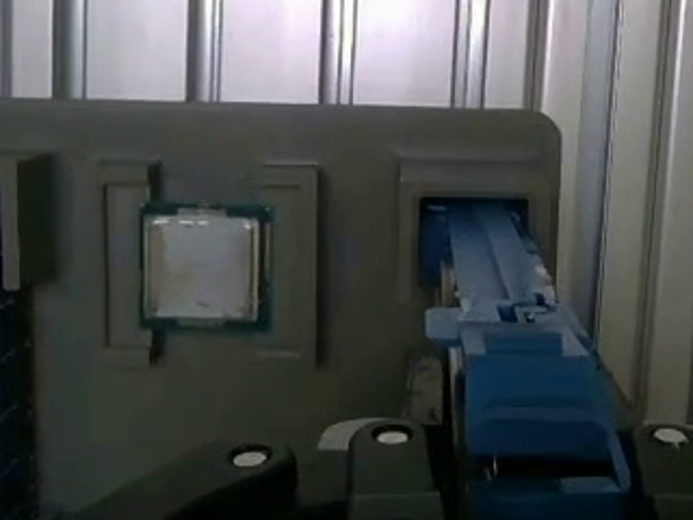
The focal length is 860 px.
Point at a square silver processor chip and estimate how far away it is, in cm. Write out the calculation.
Pixel: (204, 267)
Edges: (139, 266), (269, 269)
Apparent span = √((269 − 139)² + (269 − 266)²) = 130 px
Physical span ≈ 3.6 cm
Distance = focal length × physical span ÷ apparent span = 860 × 3.6 ÷ 130 = 23.8 cm
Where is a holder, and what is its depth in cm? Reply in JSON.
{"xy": [334, 154], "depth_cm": 24.6}
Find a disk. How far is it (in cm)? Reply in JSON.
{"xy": [505, 349], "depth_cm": 14.4}
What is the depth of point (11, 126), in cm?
23.9
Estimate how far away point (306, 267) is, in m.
0.243
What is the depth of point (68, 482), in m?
0.253
